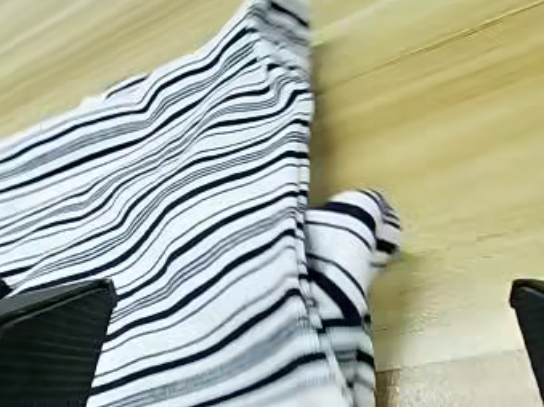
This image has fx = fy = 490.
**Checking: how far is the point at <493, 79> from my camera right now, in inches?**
approx. 6.5 in

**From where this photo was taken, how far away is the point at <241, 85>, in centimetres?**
approx. 22.3 cm

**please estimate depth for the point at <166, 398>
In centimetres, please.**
approx. 14.4 cm

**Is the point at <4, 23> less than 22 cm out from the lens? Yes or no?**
no

